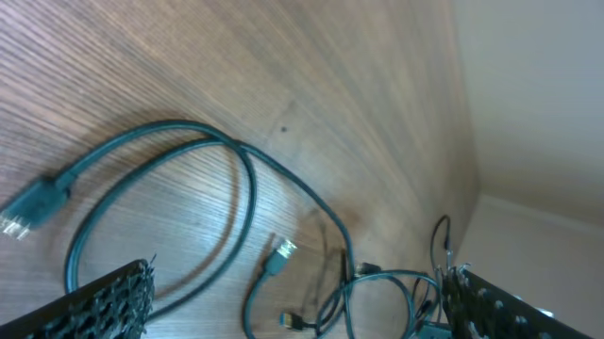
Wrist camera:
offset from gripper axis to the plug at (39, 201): 12 centimetres left; 0 centimetres up
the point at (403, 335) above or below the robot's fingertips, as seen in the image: below
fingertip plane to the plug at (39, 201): 4 centimetres
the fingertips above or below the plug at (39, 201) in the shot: below
